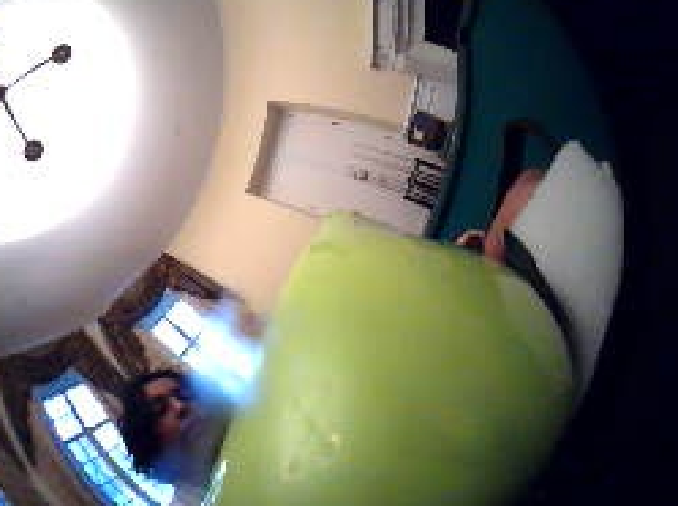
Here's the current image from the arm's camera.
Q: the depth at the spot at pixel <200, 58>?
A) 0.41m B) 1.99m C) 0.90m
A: B) 1.99m
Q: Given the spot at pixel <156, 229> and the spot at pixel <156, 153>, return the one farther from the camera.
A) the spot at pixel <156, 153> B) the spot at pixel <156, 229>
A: B) the spot at pixel <156, 229>
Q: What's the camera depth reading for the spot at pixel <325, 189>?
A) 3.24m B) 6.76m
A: A) 3.24m
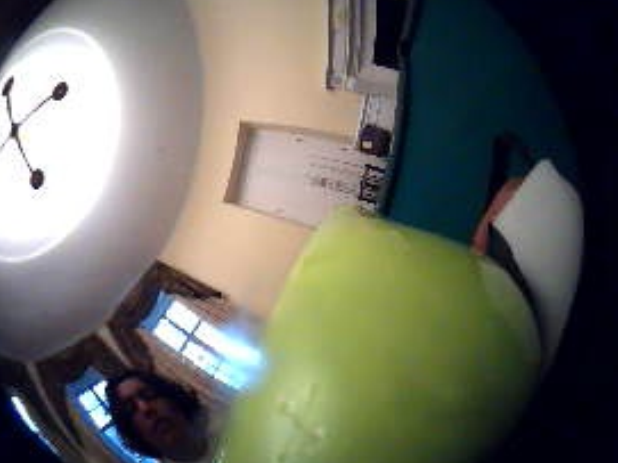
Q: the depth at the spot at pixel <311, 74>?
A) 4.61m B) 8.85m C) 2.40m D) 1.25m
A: C) 2.40m
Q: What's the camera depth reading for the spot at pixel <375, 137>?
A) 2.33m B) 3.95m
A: A) 2.33m
